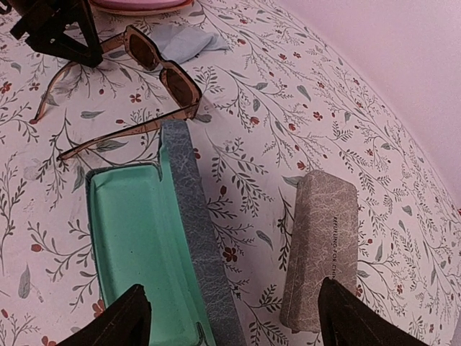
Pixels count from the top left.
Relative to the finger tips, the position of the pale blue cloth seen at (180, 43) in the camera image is higher.
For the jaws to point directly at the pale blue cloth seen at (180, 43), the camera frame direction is up.
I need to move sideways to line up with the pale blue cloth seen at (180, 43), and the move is 67 mm left.
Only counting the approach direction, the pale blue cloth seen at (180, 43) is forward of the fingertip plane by 271 mm.
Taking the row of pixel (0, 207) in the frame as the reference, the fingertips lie below it.
